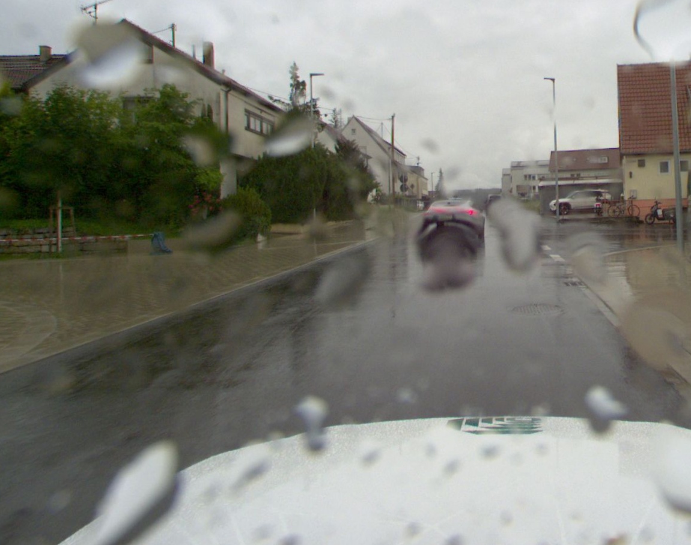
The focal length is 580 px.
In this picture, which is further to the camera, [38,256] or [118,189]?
[118,189]

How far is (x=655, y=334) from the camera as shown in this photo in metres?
5.83

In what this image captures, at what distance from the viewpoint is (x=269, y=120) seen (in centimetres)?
3428

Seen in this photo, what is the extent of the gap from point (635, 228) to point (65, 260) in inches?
901

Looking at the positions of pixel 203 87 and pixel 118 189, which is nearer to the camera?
pixel 118 189

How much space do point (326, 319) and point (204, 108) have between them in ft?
73.7

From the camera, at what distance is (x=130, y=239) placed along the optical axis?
74.6 feet

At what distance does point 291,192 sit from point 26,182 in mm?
9869

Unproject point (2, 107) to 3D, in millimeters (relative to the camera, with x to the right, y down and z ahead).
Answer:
(-12508, -6361, 25244)

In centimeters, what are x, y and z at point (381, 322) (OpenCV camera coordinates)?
(50, 60, 743)

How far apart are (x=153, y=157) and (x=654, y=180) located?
951 inches

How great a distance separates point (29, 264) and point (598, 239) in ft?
85.7

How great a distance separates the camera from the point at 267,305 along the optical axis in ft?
95.5

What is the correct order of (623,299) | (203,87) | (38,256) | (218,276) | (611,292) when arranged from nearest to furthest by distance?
(623,299) → (611,292) → (38,256) → (218,276) → (203,87)

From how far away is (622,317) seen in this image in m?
6.76

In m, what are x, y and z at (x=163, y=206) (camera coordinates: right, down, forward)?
(-6.61, -2.62, 24.58)

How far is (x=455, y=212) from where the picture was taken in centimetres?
2004

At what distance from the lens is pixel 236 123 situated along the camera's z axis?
2961 cm

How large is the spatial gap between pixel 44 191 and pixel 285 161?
9.34m

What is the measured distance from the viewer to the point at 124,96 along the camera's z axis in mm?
28609

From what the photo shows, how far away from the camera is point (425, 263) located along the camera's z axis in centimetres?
2065

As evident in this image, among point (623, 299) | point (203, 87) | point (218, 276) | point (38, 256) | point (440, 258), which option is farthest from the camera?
point (203, 87)

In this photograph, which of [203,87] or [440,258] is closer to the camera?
[440,258]
